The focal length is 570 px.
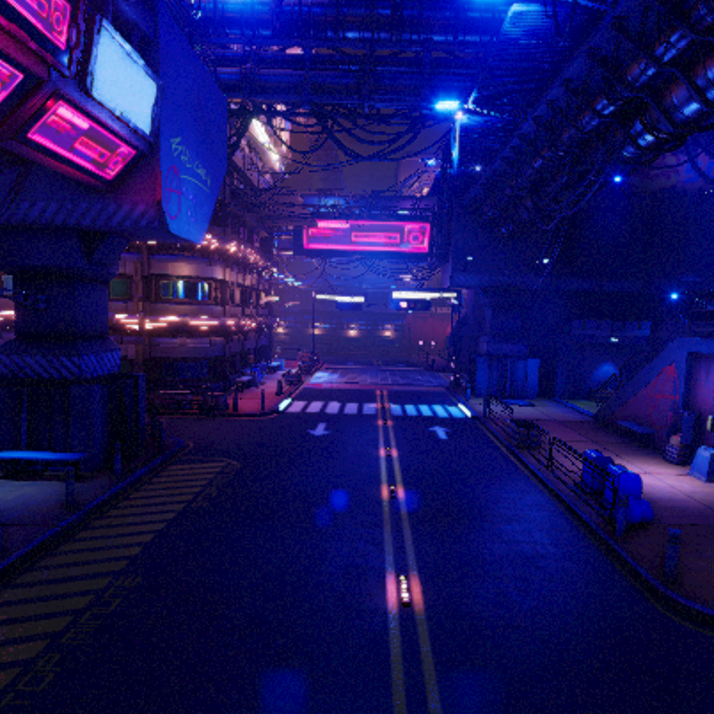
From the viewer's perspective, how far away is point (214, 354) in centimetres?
3482

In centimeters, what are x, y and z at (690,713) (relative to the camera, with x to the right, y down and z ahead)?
(458, 491, 743)

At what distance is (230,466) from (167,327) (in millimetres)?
15495

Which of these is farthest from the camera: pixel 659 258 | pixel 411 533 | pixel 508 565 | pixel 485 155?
pixel 659 258

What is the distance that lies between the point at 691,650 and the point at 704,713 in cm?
164

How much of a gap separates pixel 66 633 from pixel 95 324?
40.5 feet

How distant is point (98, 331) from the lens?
19.6 m

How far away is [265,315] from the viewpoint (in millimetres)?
46174

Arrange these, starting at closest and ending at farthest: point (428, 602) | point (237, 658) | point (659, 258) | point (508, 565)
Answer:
point (237, 658), point (428, 602), point (508, 565), point (659, 258)

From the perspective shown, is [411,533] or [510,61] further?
[510,61]

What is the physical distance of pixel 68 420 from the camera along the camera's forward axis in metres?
17.6

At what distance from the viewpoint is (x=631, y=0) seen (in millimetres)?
12758

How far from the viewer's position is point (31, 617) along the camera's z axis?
9.57 meters

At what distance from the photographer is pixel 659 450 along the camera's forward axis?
22851mm

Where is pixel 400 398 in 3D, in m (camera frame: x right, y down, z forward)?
(2.86, 2.83, 36.87)

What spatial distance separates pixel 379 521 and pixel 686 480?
436 inches

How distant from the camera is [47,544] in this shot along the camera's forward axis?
12.5m

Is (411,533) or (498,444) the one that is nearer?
(411,533)

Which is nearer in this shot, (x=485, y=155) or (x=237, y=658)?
(x=237, y=658)

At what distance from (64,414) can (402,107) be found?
1843cm

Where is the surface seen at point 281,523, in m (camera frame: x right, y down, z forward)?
(-1.90, 4.24, 14.22)

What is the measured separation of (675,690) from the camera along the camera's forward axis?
311 inches

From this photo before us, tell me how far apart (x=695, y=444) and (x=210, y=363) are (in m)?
26.4
